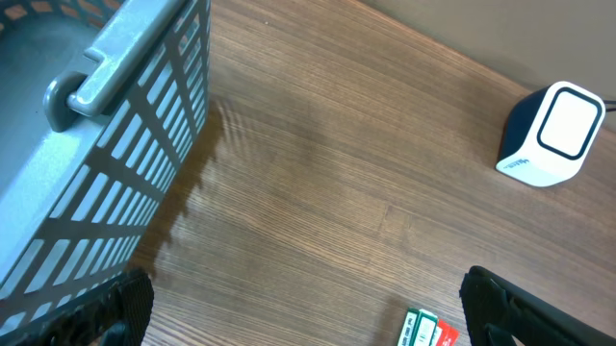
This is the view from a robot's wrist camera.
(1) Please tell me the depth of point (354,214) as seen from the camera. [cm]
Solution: 40.5
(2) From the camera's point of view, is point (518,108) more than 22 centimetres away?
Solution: Yep
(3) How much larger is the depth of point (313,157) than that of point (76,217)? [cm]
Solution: 25.9
